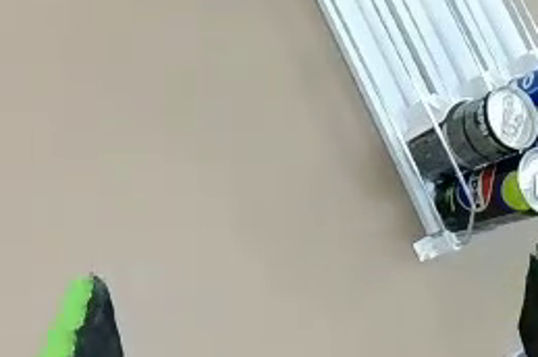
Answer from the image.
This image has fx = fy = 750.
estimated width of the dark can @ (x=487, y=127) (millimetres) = 54
